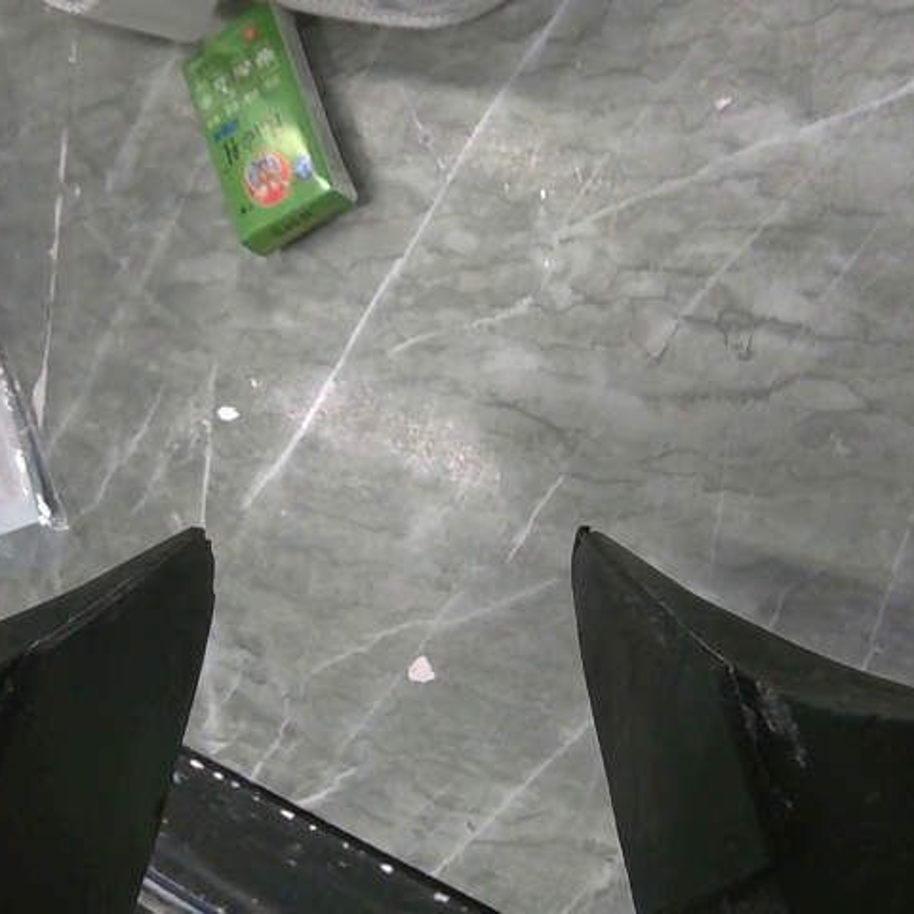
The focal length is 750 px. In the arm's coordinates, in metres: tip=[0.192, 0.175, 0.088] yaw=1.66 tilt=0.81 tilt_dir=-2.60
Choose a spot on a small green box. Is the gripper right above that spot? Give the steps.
Small green box: pixel (254, 90)
Spot straight below the gripper: (512, 476)
Gap right in the picture ≈ -0.071 m
Gap up in the picture ≈ 0.109 m
Picture right, in the arm's axes = (cos(yaw), sin(yaw)) = (cos(1.66), sin(1.66)) = (-0.089, 0.996)
Picture up, in the arm's axes = (-sin(yaw), cos(yaw)) = (-0.996, -0.089)
Move = gap right × picture right + gap up × picture up = -0.071 × (-0.089, 0.996) + 0.109 × (-0.996, -0.089) = (-0.102, -0.080) m
New position = tip + move = (0.192, 0.175) + (-0.102, -0.080) = (0.090, 0.095) m
Distance to move = √((-0.102)² + (-0.080)²) = 0.130 m
Lined up (within 0.02 m)? 0.130 ≥ 0.02, so no
